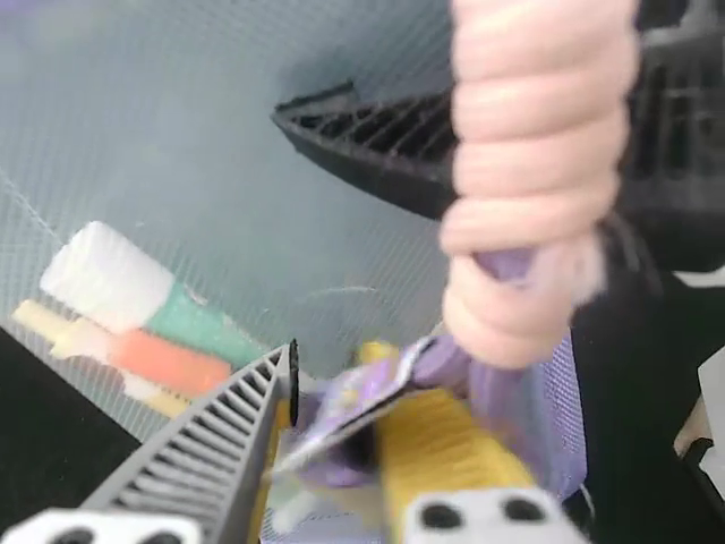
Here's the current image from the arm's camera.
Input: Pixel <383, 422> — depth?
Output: 10.6 centimetres.
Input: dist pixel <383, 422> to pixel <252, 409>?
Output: 2.8 centimetres.
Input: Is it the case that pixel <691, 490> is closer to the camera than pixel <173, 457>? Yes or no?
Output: No.
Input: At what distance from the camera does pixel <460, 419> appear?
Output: 10.0 centimetres.
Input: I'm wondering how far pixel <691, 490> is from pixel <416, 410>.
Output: 16.9 centimetres.
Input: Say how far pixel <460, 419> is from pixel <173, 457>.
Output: 5.4 centimetres.
